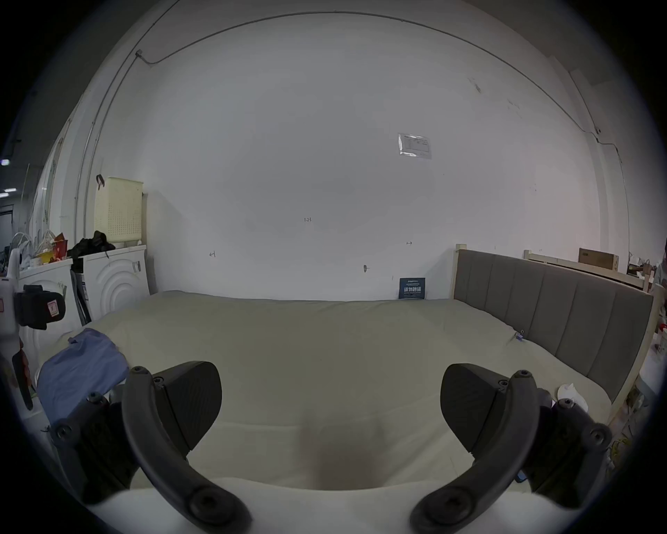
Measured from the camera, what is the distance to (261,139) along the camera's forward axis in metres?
1.026

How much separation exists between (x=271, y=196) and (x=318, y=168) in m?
0.319

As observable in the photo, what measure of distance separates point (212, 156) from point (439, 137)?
154.5 cm

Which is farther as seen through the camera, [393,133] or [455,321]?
[393,133]

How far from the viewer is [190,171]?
1042mm

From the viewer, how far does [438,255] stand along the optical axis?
1.157 metres

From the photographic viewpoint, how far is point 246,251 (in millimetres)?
1136

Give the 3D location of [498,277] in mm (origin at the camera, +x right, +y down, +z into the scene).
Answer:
(749, 45, 692)

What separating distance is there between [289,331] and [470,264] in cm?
98.9

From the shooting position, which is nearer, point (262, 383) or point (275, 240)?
point (262, 383)

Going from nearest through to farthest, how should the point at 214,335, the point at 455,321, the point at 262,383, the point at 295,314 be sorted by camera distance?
1. the point at 262,383
2. the point at 214,335
3. the point at 455,321
4. the point at 295,314

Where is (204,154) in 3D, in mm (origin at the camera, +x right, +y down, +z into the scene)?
(-896, -783, 1025)

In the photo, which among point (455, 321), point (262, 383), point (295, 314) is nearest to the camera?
point (262, 383)

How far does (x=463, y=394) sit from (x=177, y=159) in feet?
5.828

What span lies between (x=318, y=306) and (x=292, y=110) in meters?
1.229

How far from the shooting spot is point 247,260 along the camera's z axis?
1.144 meters

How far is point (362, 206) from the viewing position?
1.108 m

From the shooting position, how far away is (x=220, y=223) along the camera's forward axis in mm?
1107

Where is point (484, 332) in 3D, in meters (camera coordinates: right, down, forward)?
(0.580, 0.251, 0.589)

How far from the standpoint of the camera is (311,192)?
1.090 meters

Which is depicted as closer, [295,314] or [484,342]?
[484,342]

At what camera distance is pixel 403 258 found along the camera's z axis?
3.795 feet

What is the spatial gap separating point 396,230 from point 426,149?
1.963 ft
